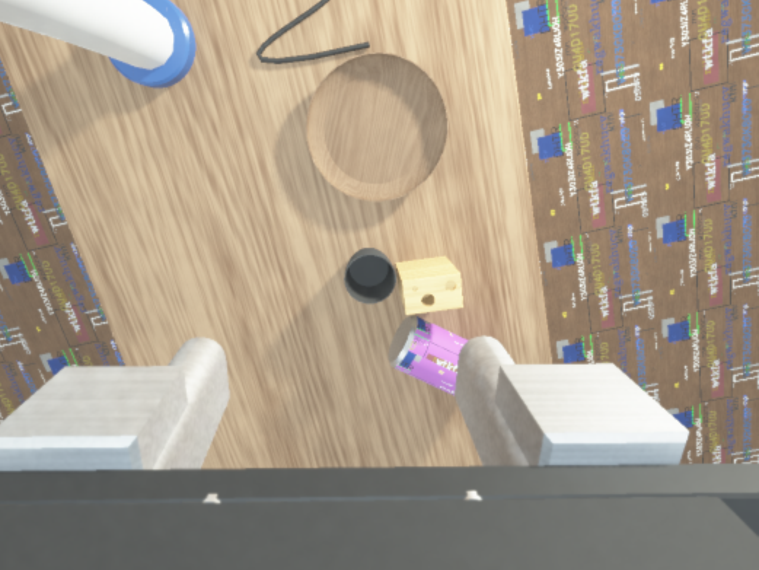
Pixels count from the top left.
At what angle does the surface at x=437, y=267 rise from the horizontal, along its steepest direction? Around 90°
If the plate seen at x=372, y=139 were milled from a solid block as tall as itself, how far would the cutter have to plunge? Around 1.6cm
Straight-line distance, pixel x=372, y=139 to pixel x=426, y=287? Around 17.5cm
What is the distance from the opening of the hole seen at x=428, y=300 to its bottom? Around 2.8cm
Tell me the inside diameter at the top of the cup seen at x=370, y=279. Around 5.4cm
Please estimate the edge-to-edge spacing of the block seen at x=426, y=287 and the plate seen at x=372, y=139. Around 7.8cm
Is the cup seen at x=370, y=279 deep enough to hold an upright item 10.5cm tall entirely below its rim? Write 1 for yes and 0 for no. 0
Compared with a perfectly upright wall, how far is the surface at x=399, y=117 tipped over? Around 90°
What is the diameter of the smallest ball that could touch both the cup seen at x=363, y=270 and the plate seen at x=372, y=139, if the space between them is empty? Around 5.4cm
